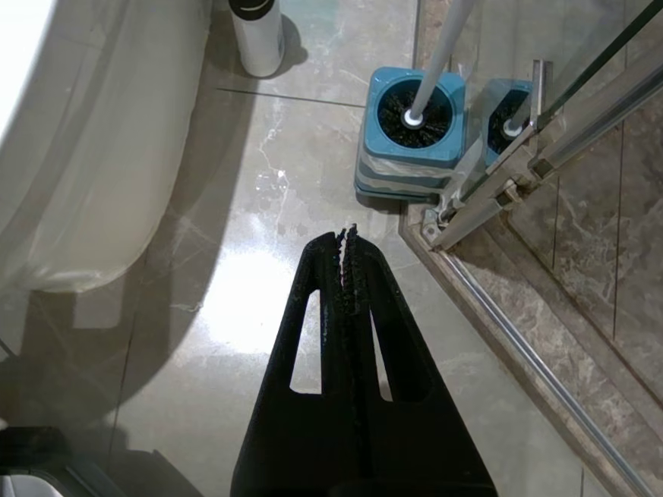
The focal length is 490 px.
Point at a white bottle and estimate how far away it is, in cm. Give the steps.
Location: (263, 33)
Edge pixels: (237, 40), (282, 31)
Span in pixels = sqrt((282 - 237)^2 + (40 - 31)^2) = 46 px
Physical span: about 5.9 cm
Depth = focal length * physical span / span in pixels = 490 * 5.9 / 46 = 62.8 cm
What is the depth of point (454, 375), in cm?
63.0
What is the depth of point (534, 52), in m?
0.350
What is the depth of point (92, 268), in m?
0.598
